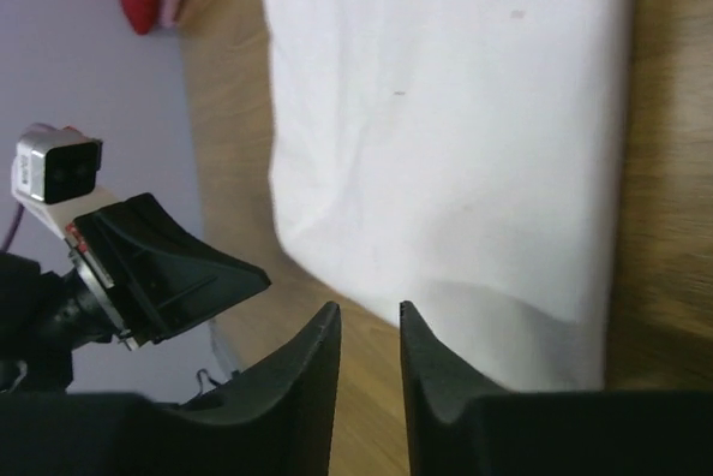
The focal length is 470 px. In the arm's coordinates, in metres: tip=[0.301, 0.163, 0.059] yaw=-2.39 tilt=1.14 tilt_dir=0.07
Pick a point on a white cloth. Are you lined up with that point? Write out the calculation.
White cloth: pixel (449, 91)
Where the gripper would land if it went straight down: (480, 283)
Error right in the picture ≈ -0.020 m
Error up in the picture ≈ 0.068 m
Picture right, in the arm's axes = (cos(yaw), sin(yaw)) = (cos(-2.39), sin(-2.39)) = (-0.731, -0.683)
Picture up, in the arm's axes = (-sin(yaw), cos(yaw)) = (0.683, -0.731)
Move = error right * picture right + error up * picture up = -0.020 * (-0.731, -0.683) + 0.068 * (0.683, -0.731) = (0.061, -0.036) m
New position = tip + move = (0.301, 0.163) + (0.061, -0.036) = (0.362, 0.127) m
Length of the move = sqrt(0.061^2 + (-0.036)^2) = 0.071 m
Lined up (within 0.02 m)? 0.071 >= 0.02, so no
